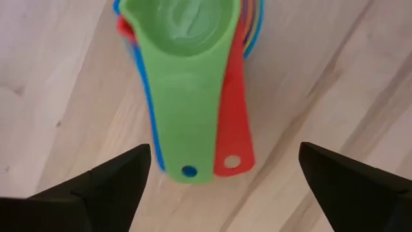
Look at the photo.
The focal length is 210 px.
To point right at the green cup located at (x=187, y=77), the image-frame shift for the gripper is up.
Right now, the red handle located at (x=233, y=129) is 16 millimetres from the gripper tips.
The approach-axis offset between the TCP and the green cup located at (x=187, y=77) is 14 millimetres.
